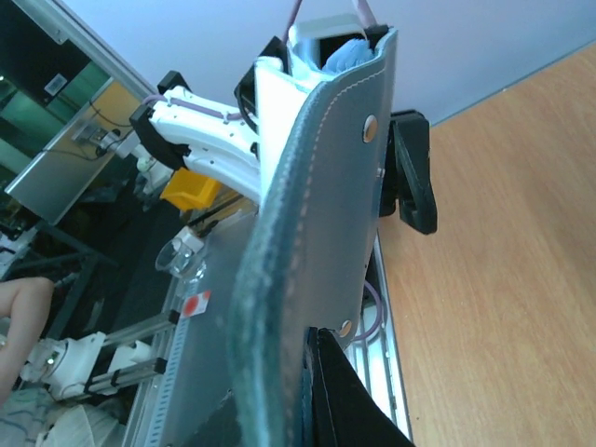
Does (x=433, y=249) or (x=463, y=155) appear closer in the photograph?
(x=433, y=249)

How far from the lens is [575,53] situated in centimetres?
58.9

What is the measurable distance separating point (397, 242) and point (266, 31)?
43.7 cm

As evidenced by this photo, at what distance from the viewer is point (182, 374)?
0.730m

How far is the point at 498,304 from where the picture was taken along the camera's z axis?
0.439 m

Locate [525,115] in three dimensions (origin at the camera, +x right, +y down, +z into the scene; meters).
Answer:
(0.367, -0.167, 0.577)

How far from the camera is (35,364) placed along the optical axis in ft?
2.970

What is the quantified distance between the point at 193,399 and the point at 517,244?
59.3cm

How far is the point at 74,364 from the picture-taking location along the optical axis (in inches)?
35.99

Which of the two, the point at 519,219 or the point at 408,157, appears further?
the point at 519,219

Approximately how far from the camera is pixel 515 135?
0.568m

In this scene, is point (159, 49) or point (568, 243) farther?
point (159, 49)

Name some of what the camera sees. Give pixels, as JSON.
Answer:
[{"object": "cover", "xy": [321, 223]}]

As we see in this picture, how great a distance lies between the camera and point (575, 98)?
539mm

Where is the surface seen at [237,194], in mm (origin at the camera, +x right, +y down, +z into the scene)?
(-162, -75, 1038)

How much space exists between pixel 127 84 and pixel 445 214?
647 millimetres

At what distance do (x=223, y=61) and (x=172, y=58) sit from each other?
0.319 ft

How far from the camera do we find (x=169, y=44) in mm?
679
